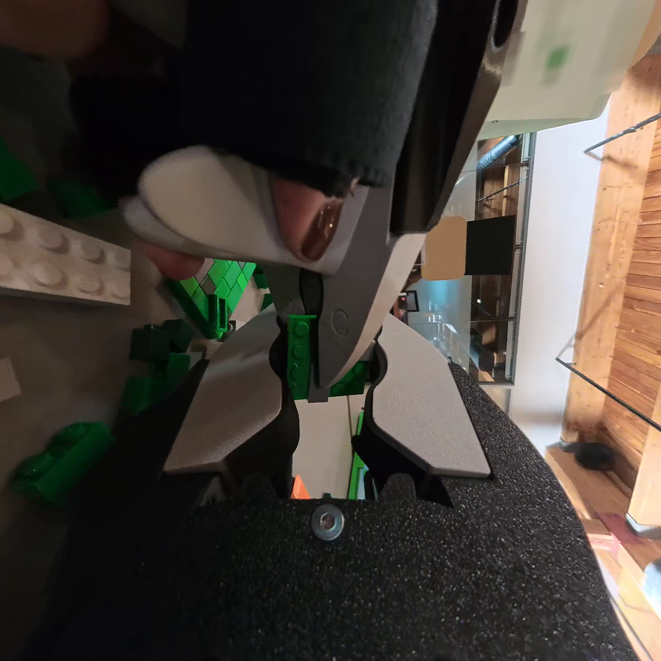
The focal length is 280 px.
depth of the white brick at [61, 264]
[centimeters]
6.2
What is the depth value of the point at [638, 342] (centimeters)?
307.2
Depth-wise, the point at [610, 402] or the point at [174, 475]: which comes first?
point at [174, 475]
